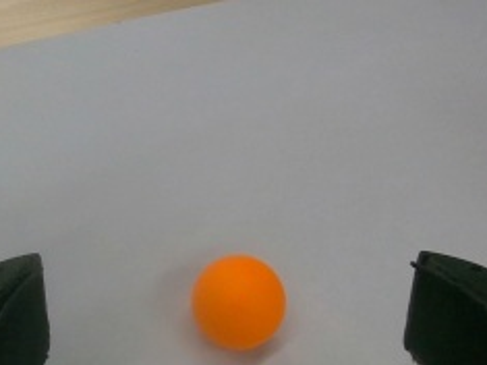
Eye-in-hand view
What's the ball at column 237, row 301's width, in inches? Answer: Somewhere near 1.5 inches.
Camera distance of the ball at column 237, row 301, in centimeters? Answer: About 17.9 centimeters from the camera.
